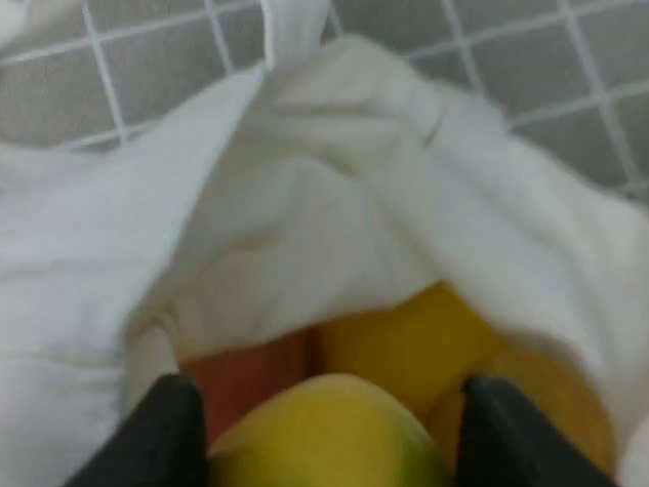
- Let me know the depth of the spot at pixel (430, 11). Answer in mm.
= 375
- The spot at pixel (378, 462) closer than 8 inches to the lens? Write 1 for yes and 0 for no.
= 1
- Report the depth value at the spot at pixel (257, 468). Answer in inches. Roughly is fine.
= 4
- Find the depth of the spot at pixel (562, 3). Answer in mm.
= 381
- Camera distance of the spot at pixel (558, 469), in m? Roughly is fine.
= 0.09
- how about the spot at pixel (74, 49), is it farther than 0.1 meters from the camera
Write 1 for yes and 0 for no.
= 1
